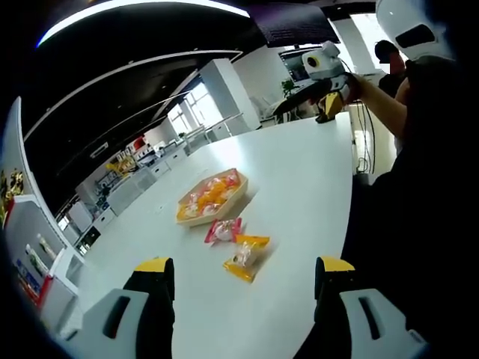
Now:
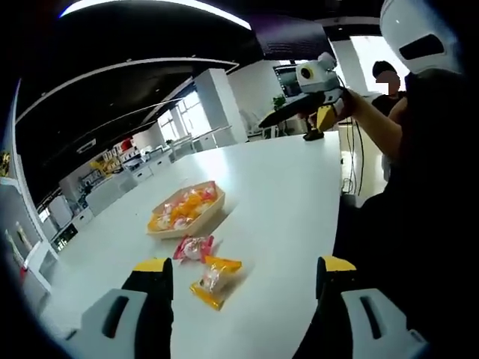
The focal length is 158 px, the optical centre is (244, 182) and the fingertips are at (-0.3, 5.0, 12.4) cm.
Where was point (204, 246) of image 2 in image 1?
[234, 227]
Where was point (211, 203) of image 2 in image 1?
[235, 189]
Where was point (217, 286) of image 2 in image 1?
[249, 261]
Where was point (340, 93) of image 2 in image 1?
[345, 79]
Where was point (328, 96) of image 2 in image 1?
[334, 82]
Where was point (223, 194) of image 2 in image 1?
[246, 180]
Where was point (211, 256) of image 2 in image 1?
[241, 235]
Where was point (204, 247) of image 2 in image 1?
[234, 228]
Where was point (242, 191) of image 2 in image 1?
[261, 176]
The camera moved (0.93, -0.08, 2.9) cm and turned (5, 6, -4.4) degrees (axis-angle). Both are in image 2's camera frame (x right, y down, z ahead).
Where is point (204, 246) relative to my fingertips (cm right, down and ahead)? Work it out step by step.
Match in image 1: (234, 227)
Lens distortion: small
Without the rotation = (234, 227) rotated by (-5, -6, 4.4) degrees = (213, 241)
Disparity in x = 213 - 204 = 9 px, too small to triangulate
Estimated depth: about 21.9 cm
Right of the camera: about -6.0 cm
Down from the camera: about 9.7 cm
From the fingertips = (right, down, depth) - fingertips = (-6.0, 9.7, 21.9) - (-0.3, 5.0, 12.4) = (-5.7, 4.7, 9.5) cm
Between the fingers? no
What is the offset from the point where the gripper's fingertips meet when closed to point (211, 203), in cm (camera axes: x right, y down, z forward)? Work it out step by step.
Match in image 1: (235, 189)
Lens distortion: small
Without the rotation = (235, 189) rotated by (-5, -6, 4.4) degrees = (217, 202)
Disparity in x = 217 - 211 = 6 px, too small to triangulate
Estimated depth: about 34.0 cm
Right of the camera: about -7.3 cm
Down from the camera: about 4.8 cm
From the fingertips = (right, down, depth) - fingertips = (-7.3, 4.8, 34.0) - (-0.3, 5.0, 12.4) = (-7.0, -0.2, 21.6) cm
Between the fingers? no
